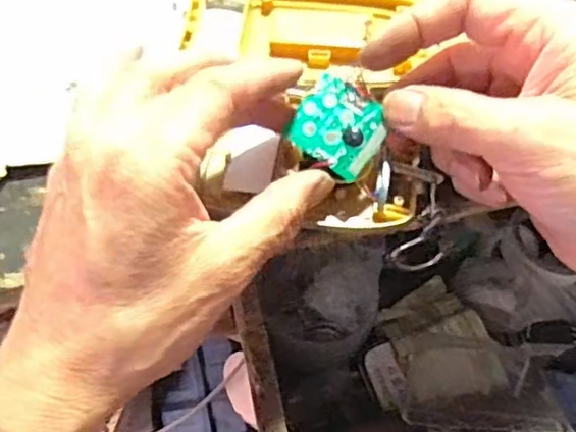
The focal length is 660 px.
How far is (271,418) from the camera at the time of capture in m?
0.338

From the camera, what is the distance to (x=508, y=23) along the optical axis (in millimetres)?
247

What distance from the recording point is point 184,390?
0.767 meters

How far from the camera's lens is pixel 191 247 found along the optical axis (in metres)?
0.228

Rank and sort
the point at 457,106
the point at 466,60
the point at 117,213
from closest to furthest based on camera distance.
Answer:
the point at 117,213 < the point at 457,106 < the point at 466,60

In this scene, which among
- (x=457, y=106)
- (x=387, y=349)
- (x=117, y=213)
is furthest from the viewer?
(x=387, y=349)

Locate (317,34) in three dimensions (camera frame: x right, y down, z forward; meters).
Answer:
(0.015, -0.092, 0.335)

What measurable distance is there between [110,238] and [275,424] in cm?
16.6

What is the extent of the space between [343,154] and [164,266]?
9.4cm

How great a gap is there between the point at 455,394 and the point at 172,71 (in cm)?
27.3

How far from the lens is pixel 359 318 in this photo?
0.414 m

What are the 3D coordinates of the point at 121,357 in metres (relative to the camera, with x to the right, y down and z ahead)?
(-0.056, 0.047, 0.219)

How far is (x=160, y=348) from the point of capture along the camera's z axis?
0.226 metres

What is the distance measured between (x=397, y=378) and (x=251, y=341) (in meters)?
0.116

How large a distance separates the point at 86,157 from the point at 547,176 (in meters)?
0.157

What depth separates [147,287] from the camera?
0.221 m

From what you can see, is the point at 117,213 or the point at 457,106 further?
the point at 457,106

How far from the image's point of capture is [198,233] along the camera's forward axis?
0.232 metres

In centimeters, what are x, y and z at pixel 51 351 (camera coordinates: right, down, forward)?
(-8.0, 4.6, 22.0)

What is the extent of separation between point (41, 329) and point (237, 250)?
0.239 feet

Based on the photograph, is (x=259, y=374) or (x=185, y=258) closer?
(x=185, y=258)

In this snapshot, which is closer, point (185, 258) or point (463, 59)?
point (185, 258)

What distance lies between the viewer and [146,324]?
0.221 m
